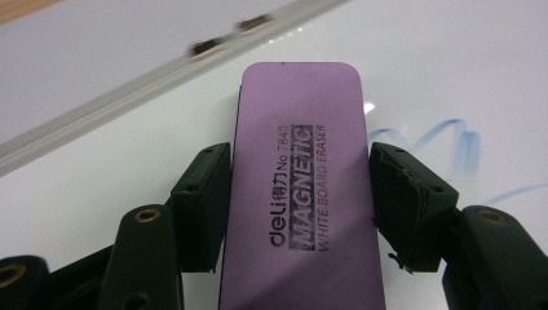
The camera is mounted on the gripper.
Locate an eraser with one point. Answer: x=297, y=187
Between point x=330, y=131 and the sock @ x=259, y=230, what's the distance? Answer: Not in this picture
